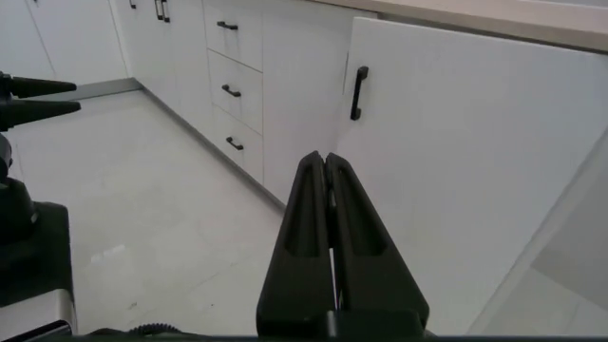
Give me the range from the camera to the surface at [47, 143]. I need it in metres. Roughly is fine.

Depth: 1.57 m.

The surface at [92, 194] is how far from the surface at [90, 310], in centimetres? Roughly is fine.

Roughly 57 cm in a straight line.

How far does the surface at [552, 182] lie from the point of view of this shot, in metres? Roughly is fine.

0.44 m or so.

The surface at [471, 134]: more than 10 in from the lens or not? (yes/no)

yes

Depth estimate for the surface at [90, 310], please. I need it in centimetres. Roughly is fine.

The camera is 85 cm from the surface at [90, 310].

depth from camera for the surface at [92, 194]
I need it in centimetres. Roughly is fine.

125 cm or so.

